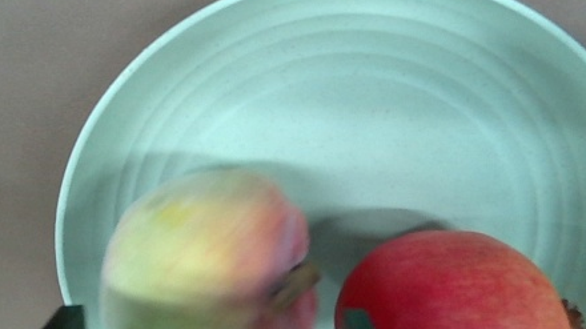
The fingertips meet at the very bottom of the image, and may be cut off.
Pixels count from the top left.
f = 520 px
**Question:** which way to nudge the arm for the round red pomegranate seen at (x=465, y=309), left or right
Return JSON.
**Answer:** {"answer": "right"}

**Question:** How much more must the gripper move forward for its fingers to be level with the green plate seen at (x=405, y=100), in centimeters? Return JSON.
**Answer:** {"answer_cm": 4.4}

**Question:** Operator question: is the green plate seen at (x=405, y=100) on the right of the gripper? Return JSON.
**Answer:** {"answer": true}

